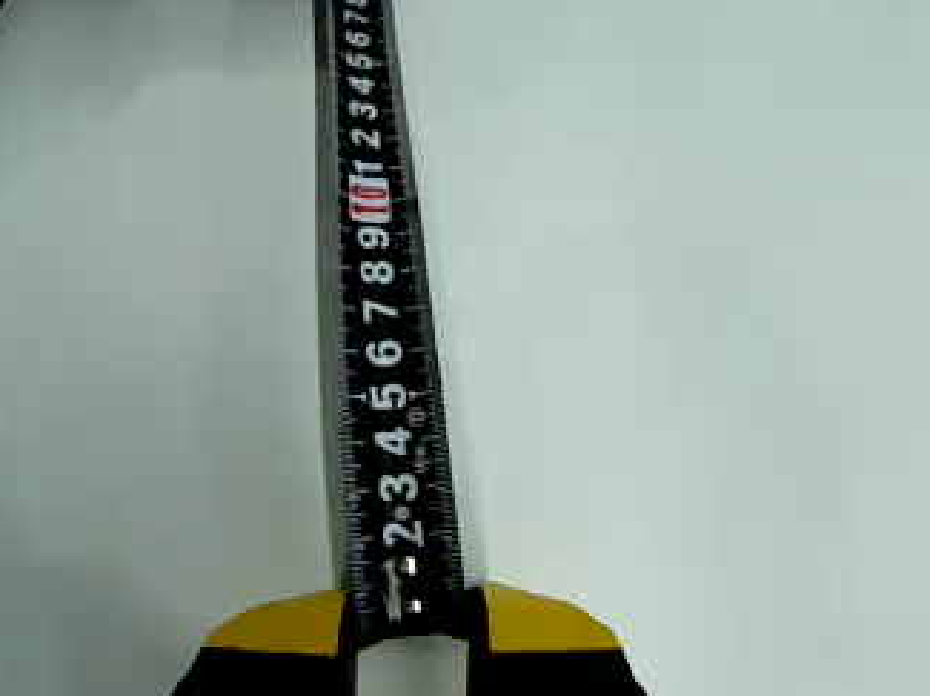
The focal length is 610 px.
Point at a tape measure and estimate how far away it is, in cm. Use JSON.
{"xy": [402, 559], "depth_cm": 10.9}
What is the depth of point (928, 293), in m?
0.15
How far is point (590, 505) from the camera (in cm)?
13.3
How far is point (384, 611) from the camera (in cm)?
10.3
